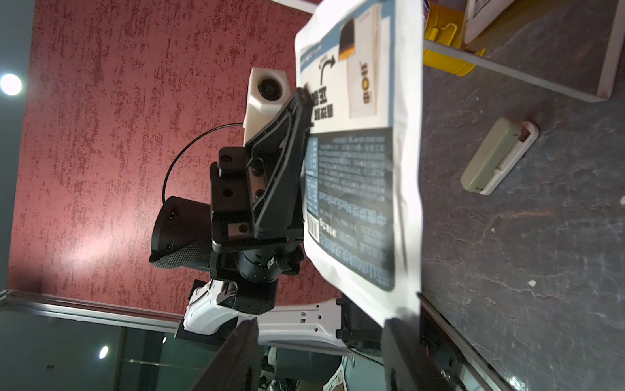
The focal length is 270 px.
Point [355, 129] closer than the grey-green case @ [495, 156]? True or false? True.
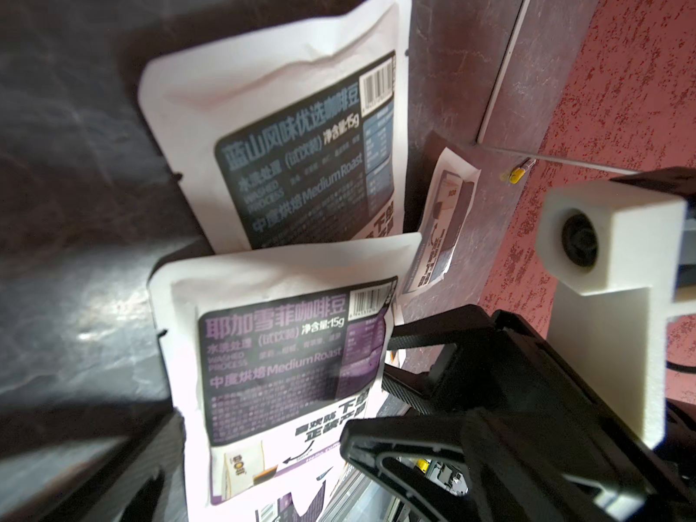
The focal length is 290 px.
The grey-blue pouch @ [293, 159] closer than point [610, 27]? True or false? True.
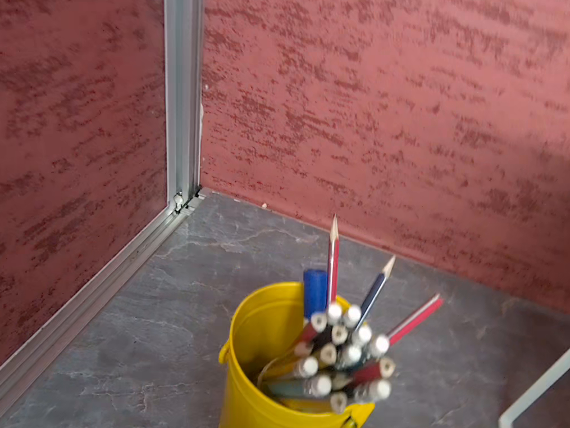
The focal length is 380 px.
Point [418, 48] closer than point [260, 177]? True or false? True.
